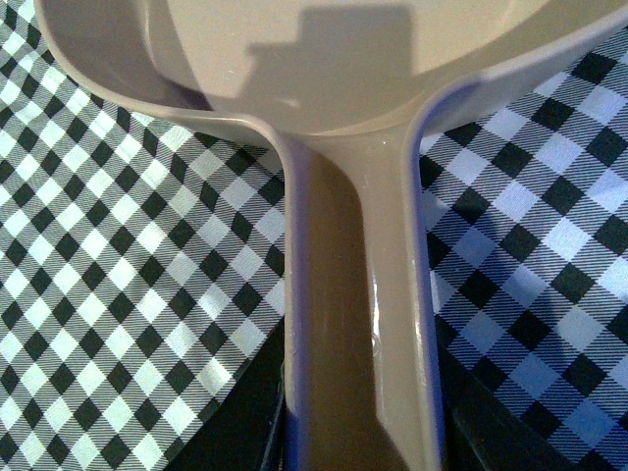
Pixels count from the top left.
Q1. How far away does the dustpan handle located at x=358, y=325 sit from the point where this was shot? I need it in cm. Answer in JSON.
A1. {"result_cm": 8.6}

Q2. Going by depth from the camera, is pixel x=546, y=214 the nearer one relative to pixel x=175, y=82? Answer in JSON.
A2. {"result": true}

Q3. Estimate the extra distance from the camera to pixel x=139, y=302 compared with pixel x=407, y=266. I need it in cm. Answer in JSON.
A3. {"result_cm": 8.9}

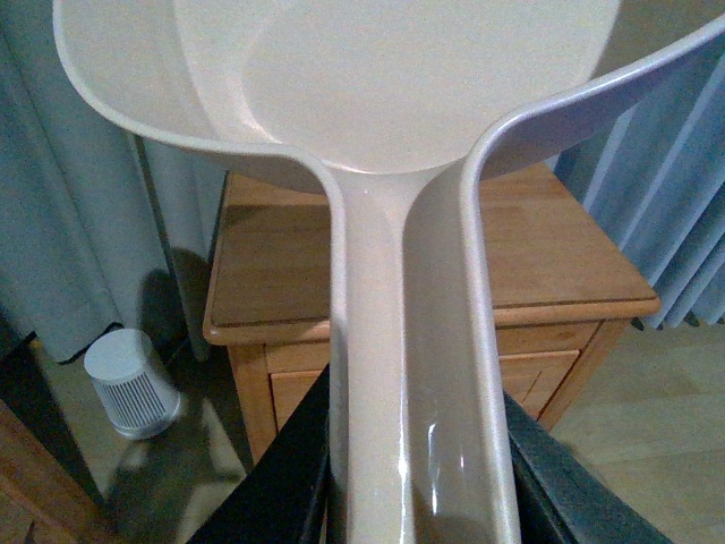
Q4. How far away does pixel x=369, y=94 sit from the point where this was shot? I need it in cm. Answer in JSON.
A4. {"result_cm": 17.1}

Q5. Going by depth from the camera, is the wooden nightstand located at x=283, y=260 the nearer one relative to pixel x=194, y=510? Answer in JSON.
A5. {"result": true}

Q6. Estimate the extra distance from the camera to the small white ribbed bin located at x=134, y=383 compared with the pale pink dustpan located at x=374, y=79. I need it in cm. Answer in JSON.
A6. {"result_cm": 56.2}

